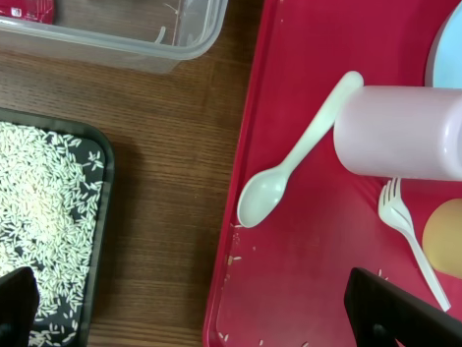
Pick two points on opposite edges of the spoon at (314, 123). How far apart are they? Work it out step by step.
True size ~ 15.8 cm
Opposite edges: (240, 222), (354, 70)
Apparent size = sqrt((354 - 240)**2 + (222 - 70)**2) = 190 px
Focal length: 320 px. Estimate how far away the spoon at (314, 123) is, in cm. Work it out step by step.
Depth = focal length * true size / apparent size = 320 * 15.8 / 190 = 26.6 cm
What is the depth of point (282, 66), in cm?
26.0
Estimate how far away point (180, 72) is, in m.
0.249
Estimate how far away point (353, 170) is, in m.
0.273
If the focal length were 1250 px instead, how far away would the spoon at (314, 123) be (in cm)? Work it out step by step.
Depth = focal length * true size / apparent size = 1250 * 15.8 / 190 = 103.9 cm
